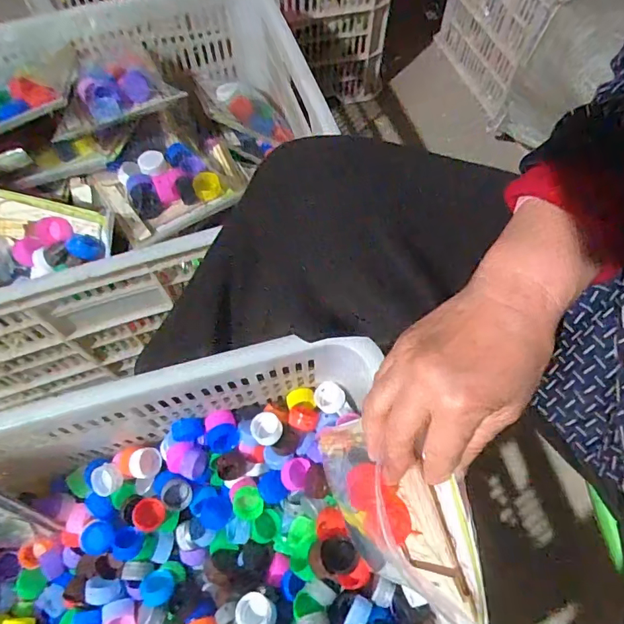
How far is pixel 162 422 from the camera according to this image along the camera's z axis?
1.632ft

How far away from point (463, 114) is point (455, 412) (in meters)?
0.85

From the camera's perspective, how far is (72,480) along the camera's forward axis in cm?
56.0

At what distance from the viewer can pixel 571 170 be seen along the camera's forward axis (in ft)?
0.96

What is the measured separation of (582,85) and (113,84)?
0.63 meters

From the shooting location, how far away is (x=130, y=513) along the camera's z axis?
530 mm

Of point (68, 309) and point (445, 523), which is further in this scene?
point (68, 309)

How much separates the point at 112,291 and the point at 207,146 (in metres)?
0.25

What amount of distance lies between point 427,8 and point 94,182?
755 mm

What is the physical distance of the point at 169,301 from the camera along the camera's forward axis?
56.3 cm

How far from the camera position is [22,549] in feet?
1.81

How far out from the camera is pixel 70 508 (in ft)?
1.84

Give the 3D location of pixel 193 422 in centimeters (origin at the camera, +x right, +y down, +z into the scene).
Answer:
(-12.8, 12.0, 51.6)

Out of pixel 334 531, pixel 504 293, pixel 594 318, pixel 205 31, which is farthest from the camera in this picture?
pixel 205 31

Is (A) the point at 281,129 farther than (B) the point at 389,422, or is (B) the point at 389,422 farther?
(A) the point at 281,129

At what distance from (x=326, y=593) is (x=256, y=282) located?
1.007ft

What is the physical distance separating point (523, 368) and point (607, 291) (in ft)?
0.33

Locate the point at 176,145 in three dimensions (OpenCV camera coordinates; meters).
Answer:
(-0.171, -0.210, 0.600)

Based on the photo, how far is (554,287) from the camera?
0.875 feet

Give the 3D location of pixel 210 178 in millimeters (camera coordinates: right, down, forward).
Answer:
(-124, -163, 582)

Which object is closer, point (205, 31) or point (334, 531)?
point (334, 531)

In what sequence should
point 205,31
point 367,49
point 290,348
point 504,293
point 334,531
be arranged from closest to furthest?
point 504,293
point 290,348
point 334,531
point 205,31
point 367,49

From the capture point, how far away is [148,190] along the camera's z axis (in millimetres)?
578
